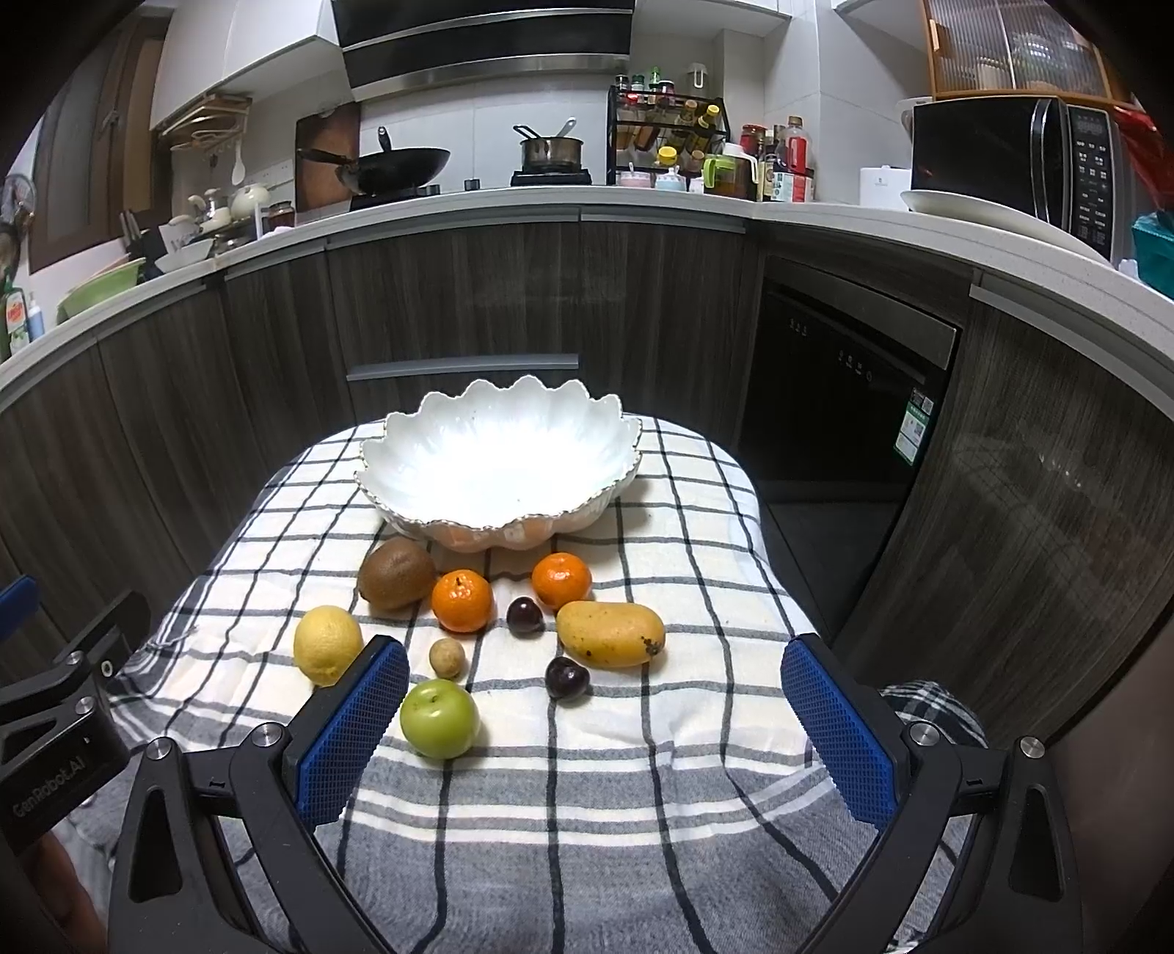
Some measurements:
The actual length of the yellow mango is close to 72 millimeters.
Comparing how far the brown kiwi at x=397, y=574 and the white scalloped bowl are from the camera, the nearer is the brown kiwi.
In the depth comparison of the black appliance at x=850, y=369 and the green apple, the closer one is the green apple.
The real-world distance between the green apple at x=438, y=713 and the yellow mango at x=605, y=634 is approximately 119 millimeters.
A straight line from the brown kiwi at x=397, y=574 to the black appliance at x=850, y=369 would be 631 millimeters long.
